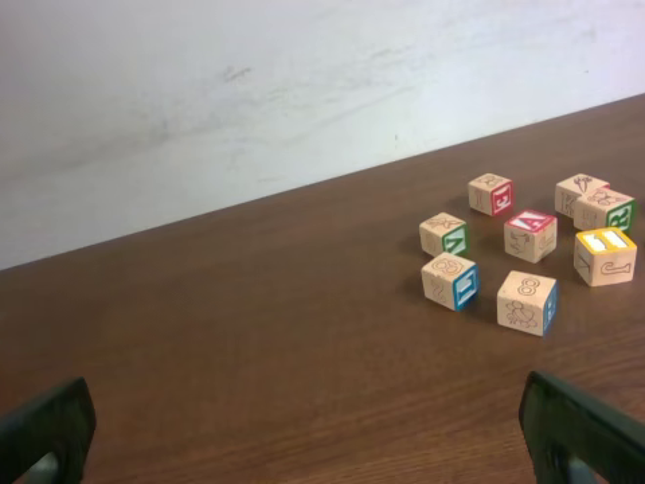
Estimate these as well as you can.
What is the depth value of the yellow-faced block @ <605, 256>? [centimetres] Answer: 31.8 centimetres.
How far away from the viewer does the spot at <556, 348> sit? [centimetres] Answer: 29.3 centimetres.
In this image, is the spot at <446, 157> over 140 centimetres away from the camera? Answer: No.
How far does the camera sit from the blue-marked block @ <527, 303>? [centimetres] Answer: 29.4 centimetres.
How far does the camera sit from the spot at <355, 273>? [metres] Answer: 0.418 metres.
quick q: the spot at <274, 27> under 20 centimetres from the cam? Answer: No.
